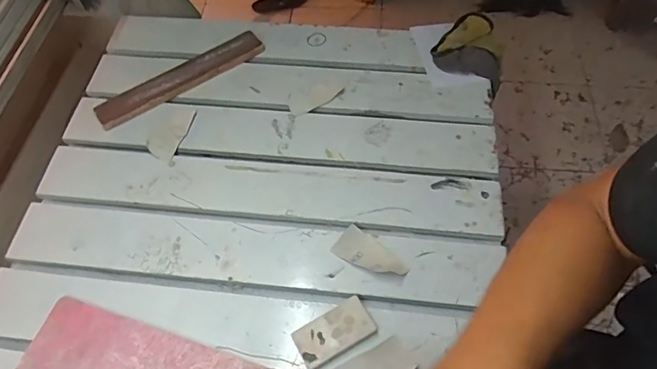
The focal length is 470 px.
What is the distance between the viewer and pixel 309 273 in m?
0.631

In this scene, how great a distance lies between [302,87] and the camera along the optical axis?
78.3cm

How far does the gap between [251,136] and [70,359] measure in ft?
1.290

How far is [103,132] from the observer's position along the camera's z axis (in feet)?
2.437

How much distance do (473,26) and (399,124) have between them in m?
0.240

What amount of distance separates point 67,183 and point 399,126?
52.0 centimetres

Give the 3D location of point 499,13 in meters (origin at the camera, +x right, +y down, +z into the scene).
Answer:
(0.689, -0.691, 1.909)

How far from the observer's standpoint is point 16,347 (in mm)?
586

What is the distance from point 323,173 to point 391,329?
24.7cm

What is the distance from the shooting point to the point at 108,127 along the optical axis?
748 millimetres

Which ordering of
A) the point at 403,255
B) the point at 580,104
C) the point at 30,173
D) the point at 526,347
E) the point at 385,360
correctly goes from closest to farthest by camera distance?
the point at 526,347
the point at 385,360
the point at 403,255
the point at 30,173
the point at 580,104

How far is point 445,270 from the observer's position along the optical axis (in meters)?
0.632

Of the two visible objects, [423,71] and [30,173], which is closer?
[423,71]

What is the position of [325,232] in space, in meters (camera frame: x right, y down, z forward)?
(-0.004, 0.067, 0.659)

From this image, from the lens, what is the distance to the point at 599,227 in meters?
0.351

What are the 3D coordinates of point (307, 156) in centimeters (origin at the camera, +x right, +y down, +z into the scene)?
(-3.3, -4.3, 72.9)

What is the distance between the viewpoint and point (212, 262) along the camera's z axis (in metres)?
0.642

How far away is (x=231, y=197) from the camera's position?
2.261 feet

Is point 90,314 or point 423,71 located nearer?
point 90,314

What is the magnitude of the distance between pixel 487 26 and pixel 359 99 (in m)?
0.269

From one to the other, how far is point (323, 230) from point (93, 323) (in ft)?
1.050

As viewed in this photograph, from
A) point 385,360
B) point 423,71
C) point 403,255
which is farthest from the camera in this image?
point 423,71

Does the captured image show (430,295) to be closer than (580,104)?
Yes
